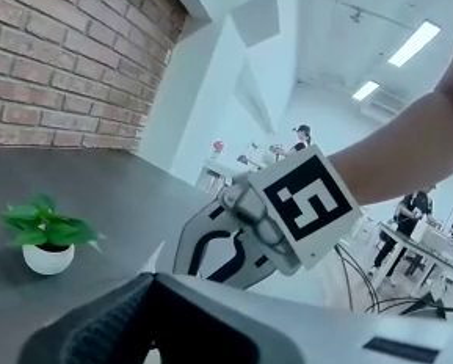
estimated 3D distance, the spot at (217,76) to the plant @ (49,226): 97.9 centimeters
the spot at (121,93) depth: 74.8 centimeters
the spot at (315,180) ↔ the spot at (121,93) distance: 77.4 centimeters
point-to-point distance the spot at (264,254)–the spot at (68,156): 59.7 centimeters
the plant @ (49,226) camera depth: 20.4 centimeters
